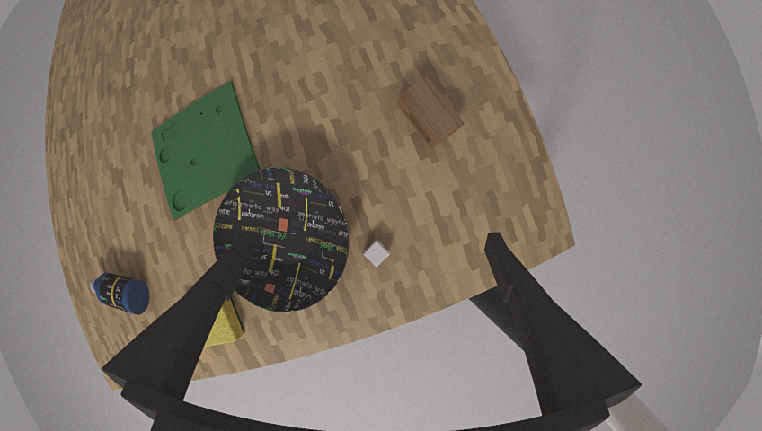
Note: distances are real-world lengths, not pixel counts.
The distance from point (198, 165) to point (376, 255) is 13 inches.
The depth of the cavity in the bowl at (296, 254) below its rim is 2 inches.
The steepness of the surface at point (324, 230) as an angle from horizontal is 38°.
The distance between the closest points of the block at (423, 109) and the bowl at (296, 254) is 6 inches.
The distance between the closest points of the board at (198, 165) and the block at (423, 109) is 9 inches.
